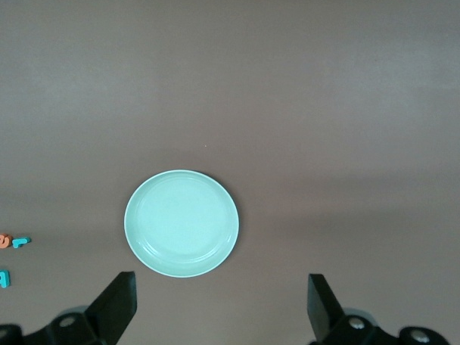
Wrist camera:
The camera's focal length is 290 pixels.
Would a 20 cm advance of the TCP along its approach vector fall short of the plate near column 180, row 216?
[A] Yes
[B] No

[A]

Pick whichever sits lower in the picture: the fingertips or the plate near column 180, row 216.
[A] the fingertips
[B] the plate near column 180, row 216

[A]

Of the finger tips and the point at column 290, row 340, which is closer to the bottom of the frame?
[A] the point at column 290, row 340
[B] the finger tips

[A]

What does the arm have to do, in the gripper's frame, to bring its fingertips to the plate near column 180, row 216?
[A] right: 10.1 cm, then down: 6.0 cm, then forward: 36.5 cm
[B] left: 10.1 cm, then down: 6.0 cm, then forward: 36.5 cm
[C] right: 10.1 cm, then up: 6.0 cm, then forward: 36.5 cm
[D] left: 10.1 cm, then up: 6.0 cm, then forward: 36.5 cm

[B]

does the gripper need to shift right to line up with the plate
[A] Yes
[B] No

[B]

